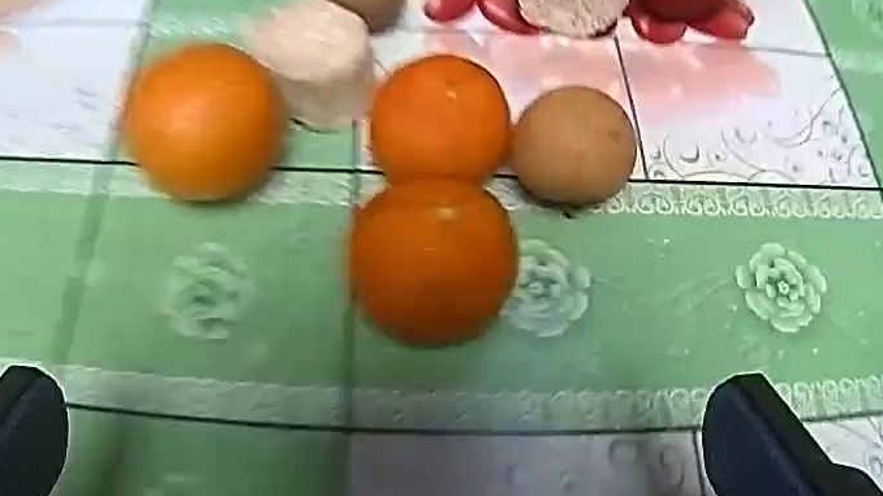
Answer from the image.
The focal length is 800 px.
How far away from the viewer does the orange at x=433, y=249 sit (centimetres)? 14.1 centimetres
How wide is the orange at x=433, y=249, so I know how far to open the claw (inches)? 1.2 inches
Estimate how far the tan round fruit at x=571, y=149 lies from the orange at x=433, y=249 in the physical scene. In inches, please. 1.6 inches
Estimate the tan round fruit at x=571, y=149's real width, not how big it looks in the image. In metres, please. 0.027 metres
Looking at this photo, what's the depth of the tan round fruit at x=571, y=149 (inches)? 6.4 inches
